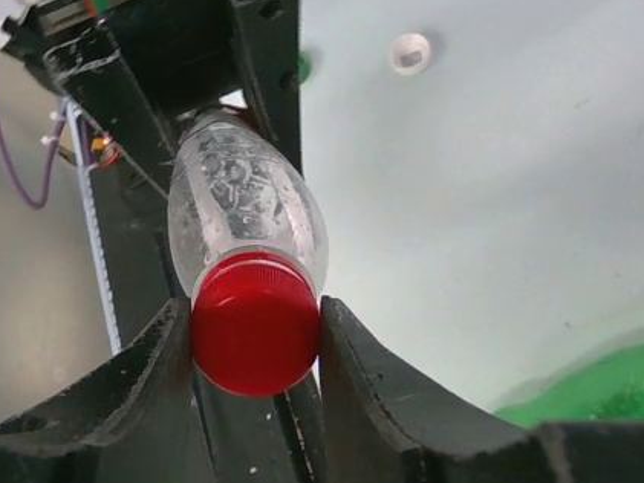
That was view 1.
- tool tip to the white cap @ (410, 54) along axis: 12.4 in
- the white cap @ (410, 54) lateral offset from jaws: right 4.5 in
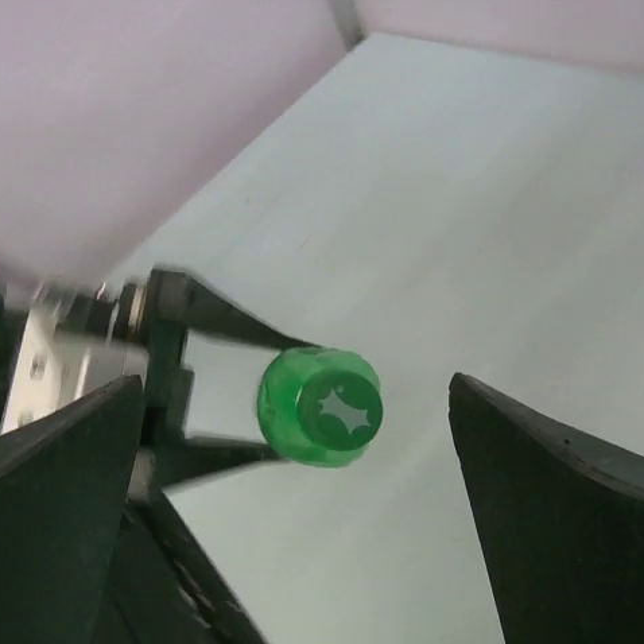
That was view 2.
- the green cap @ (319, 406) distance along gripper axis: 0.8 in
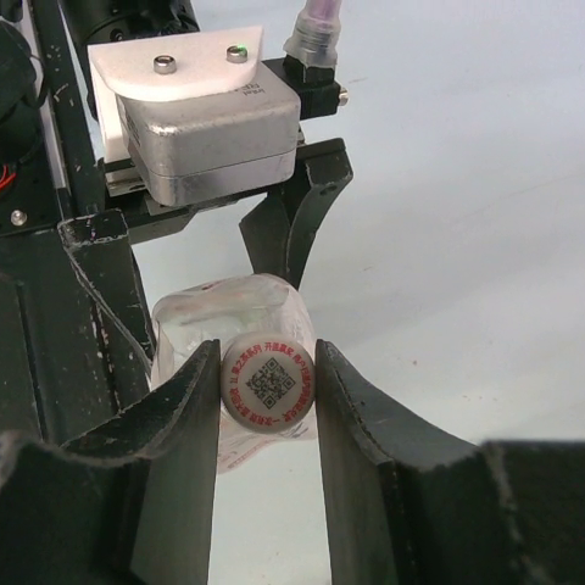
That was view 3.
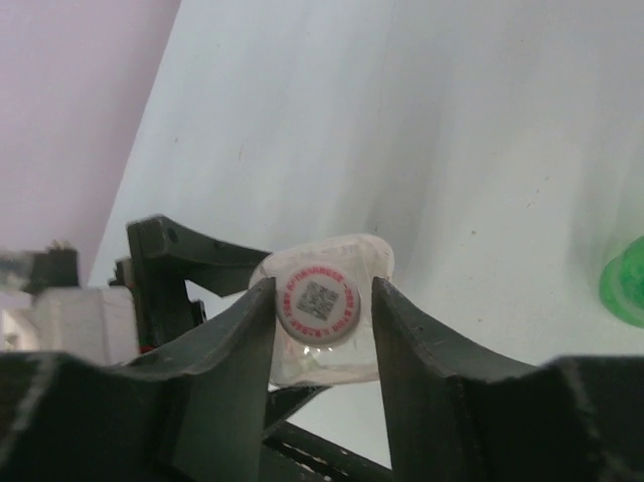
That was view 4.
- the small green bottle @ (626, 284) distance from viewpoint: 10.0 in
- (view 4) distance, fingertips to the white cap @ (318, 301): 0.5 in
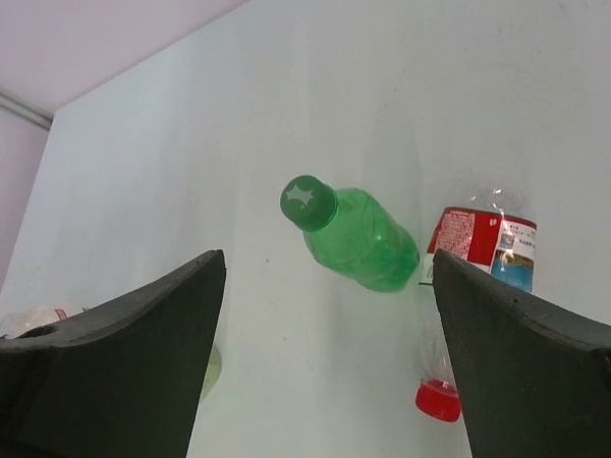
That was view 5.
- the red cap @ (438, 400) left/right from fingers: right 3.0 in
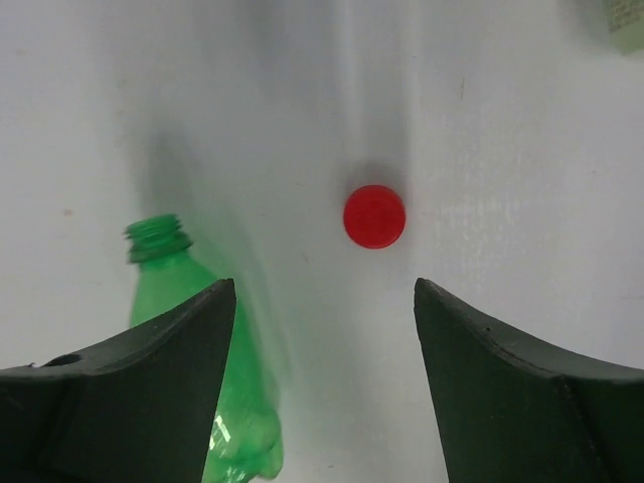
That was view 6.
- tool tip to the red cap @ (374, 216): 2.5 in
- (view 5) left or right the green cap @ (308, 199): left
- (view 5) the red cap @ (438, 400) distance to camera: 10.9 in
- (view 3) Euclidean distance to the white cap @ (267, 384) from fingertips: 0.6 in
